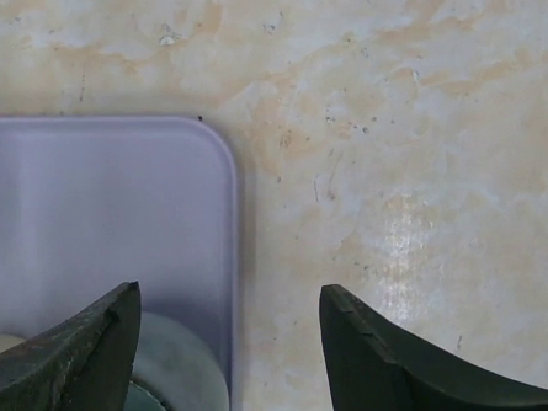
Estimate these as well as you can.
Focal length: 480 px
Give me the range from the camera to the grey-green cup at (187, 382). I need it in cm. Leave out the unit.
20.1
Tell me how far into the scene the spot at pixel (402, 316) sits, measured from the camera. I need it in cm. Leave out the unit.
27.0
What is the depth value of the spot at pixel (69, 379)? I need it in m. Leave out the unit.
0.084
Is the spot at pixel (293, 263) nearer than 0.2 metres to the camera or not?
nope
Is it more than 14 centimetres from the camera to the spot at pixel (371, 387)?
nope
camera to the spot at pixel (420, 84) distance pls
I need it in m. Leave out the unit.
0.270
